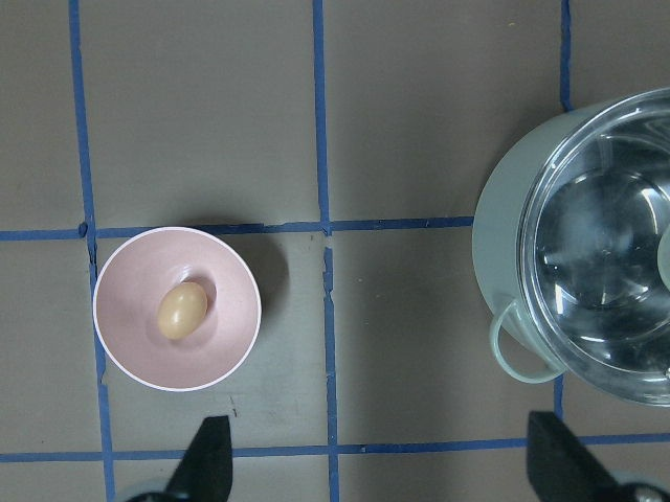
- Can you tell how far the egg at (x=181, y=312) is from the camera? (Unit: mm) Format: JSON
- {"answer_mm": 465}
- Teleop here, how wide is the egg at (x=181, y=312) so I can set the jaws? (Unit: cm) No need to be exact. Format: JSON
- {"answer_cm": 6}
